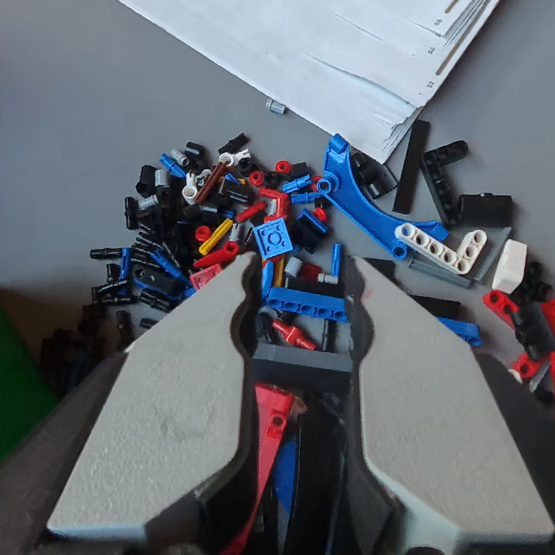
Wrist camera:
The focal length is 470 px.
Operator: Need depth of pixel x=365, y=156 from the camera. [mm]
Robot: In camera coordinates, pixel x=365, y=156 has a depth of 240 mm.
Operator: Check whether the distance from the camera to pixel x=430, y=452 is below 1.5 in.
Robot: No
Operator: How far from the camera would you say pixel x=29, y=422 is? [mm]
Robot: Seen from the camera, pixel x=29, y=422 lies at a depth of 200 mm.
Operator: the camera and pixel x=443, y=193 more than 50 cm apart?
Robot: No
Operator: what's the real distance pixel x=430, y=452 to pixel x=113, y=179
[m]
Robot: Pixel x=113, y=179 lies at a distance from pixel x=430, y=452 of about 0.228 m.
